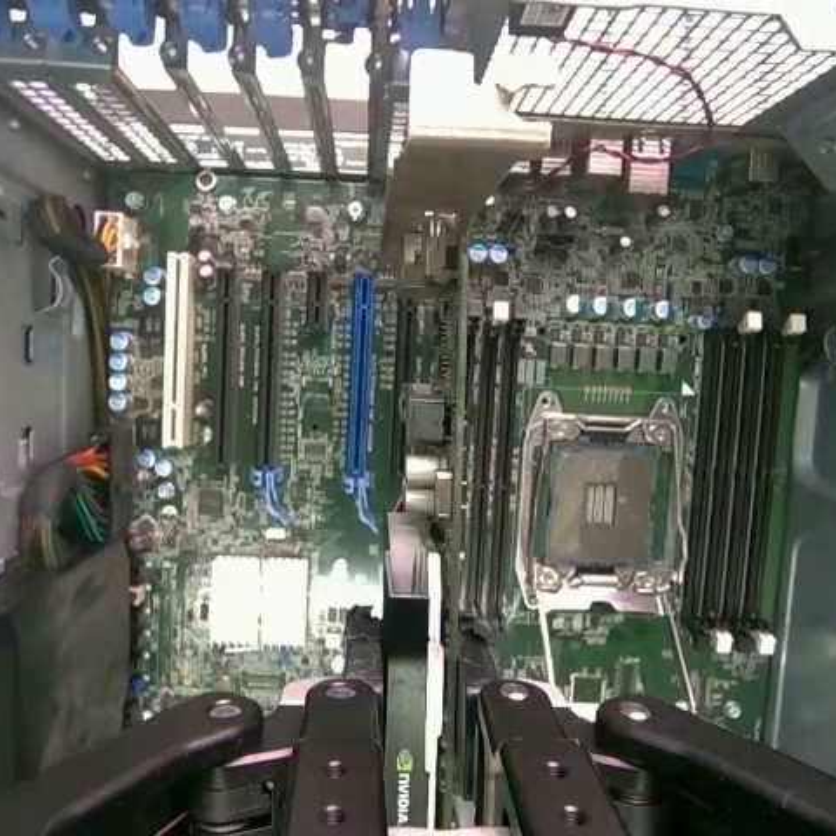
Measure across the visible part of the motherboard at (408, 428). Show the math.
Actual span ≈ 31.5 cm
Edge pixels: (115, 417), (787, 444)
Span in the image = √((787 − 115)² + (444 − 417)²) = 673 px
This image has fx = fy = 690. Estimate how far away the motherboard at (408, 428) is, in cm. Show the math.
Depth = focal length × actual span / span in the image = 690 × 31.5 / 673 = 32.3 cm
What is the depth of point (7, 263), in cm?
23.9
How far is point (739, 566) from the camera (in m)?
0.323
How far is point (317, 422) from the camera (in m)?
0.317
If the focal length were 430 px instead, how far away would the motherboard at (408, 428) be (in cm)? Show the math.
Depth = focal length × actual span / span in the image = 430 × 31.5 / 673 = 20.1 cm
